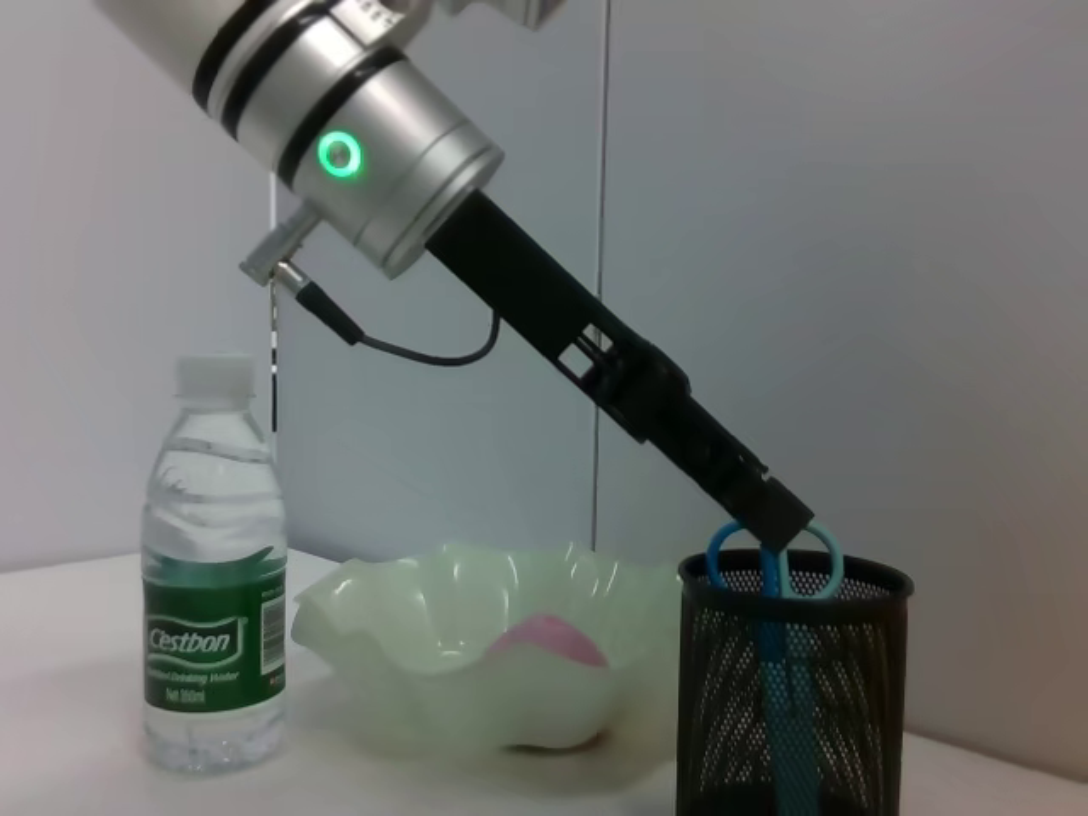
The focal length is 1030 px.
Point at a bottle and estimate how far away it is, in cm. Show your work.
Position in the image: (213, 543)
Endpoints: (210, 357), (218, 771)
Size in pixels = sqrt((218 - 210)**2 + (771 - 357)**2) = 414 px
Real size ~ 17.4 cm
Depth = focal length * real size / size in pixels = 1030 * 17.4 / 414 = 43.3 cm
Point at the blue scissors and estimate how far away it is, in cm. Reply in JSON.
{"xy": [784, 655], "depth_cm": 34.1}
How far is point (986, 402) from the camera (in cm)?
46.3
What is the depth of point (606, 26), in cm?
61.4
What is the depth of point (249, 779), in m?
0.436
